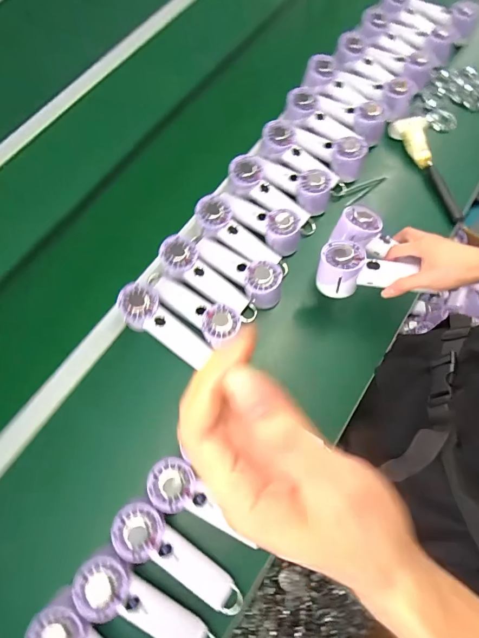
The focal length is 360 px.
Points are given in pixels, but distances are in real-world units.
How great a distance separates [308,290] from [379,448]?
37.6cm

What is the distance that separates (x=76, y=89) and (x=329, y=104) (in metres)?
0.71

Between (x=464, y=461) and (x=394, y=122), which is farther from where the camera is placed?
(x=394, y=122)

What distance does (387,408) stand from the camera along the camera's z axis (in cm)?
44.8

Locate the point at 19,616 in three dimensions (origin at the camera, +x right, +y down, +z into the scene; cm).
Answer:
(-33.2, 44.9, 54.5)

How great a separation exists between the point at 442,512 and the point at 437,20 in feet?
3.97

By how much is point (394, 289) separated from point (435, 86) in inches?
26.49

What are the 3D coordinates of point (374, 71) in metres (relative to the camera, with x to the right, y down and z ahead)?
(0.316, -0.580, 0.846)

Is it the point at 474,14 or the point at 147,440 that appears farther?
the point at 474,14

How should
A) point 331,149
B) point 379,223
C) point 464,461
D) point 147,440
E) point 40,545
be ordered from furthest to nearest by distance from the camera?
point 147,440 → point 331,149 → point 40,545 → point 379,223 → point 464,461

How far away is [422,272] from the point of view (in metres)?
0.49

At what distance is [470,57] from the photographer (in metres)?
1.38

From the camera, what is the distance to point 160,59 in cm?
111.5

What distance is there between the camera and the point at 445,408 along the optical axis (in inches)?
14.19

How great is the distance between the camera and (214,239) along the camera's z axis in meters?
0.68

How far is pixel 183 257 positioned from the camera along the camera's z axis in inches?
24.16

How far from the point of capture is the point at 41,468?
72.9cm

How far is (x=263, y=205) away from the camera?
2.255 feet

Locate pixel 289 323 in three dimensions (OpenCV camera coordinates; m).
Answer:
(0.104, 0.010, 0.761)

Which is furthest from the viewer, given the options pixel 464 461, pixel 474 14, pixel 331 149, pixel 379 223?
pixel 474 14

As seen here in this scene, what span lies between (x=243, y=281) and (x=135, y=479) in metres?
0.50

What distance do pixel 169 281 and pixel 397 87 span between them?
0.68 m
